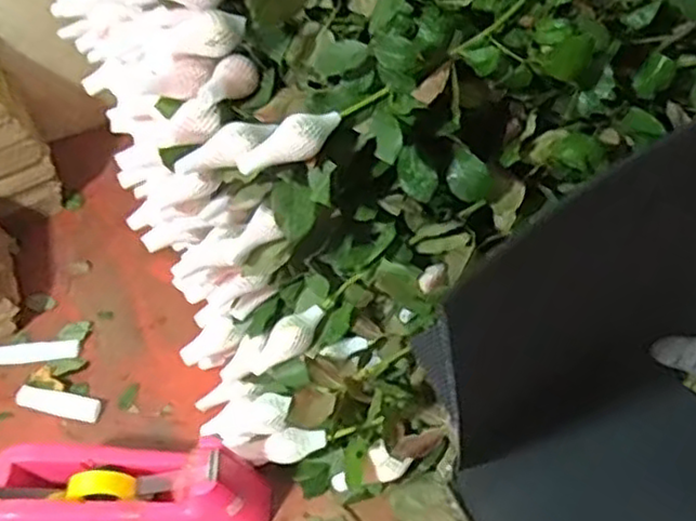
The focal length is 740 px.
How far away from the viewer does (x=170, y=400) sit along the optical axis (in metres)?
0.755

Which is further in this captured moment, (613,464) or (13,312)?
(13,312)

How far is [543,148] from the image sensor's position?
2.165 feet

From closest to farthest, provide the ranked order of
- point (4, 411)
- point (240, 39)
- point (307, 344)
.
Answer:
point (240, 39) < point (307, 344) < point (4, 411)

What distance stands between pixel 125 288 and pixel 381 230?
33.7 centimetres

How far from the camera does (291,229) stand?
0.597 metres

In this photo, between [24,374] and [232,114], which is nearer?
[232,114]

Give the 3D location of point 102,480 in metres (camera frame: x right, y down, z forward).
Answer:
(-0.195, 0.175, 0.606)

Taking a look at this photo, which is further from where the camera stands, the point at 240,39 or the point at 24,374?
the point at 24,374

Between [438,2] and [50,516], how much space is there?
531 millimetres

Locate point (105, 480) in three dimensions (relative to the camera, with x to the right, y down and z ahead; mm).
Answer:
(-192, 175, 606)

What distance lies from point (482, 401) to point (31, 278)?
0.556 metres

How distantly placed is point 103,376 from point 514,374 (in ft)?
1.407

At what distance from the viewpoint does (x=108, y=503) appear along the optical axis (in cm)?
60.6

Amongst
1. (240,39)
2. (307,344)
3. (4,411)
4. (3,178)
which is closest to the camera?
(240,39)

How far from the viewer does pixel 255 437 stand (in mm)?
659

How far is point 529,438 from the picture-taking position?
60.9cm

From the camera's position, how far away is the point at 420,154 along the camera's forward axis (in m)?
0.621

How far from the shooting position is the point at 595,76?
653 mm

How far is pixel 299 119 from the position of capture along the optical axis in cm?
54.7

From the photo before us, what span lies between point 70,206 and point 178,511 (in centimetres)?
47.5

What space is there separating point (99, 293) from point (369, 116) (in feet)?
1.378

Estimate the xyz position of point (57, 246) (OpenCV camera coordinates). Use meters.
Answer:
(-0.343, -0.016, 0.908)
